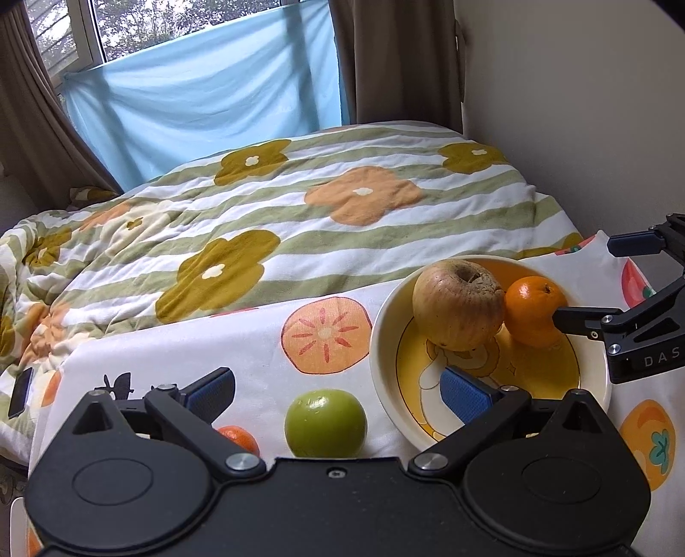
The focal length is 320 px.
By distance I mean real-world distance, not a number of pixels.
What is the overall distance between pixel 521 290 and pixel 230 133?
144.2 cm

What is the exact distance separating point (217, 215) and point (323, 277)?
427mm

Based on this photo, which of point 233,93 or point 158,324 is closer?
point 158,324

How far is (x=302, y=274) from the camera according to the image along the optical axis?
1.931ft

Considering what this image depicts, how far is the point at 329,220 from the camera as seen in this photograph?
702mm

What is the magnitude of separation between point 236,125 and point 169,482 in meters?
1.521

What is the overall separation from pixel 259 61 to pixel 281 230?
976 mm

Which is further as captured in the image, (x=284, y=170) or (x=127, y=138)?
(x=127, y=138)

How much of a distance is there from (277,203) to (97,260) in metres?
0.592

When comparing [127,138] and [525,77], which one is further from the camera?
[127,138]

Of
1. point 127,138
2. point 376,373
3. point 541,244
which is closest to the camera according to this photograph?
point 376,373

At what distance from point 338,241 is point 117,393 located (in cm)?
50.2

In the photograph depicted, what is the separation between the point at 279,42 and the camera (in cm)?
103.2

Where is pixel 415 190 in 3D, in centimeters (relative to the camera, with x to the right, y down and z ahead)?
(20.0, -27.1, 75.9)

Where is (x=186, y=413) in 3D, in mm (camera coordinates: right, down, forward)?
(-43, 33, 80)

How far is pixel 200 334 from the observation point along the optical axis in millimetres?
299

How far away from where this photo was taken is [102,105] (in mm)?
977

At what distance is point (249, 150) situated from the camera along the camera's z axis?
3.426ft

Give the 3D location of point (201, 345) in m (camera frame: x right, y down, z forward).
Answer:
(-0.132, 0.047, 0.289)

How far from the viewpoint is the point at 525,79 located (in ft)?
2.354

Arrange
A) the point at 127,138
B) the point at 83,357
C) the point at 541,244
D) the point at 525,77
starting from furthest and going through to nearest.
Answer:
the point at 127,138 → the point at 525,77 → the point at 541,244 → the point at 83,357

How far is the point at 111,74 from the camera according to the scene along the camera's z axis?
893mm

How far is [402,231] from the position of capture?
66.0 cm
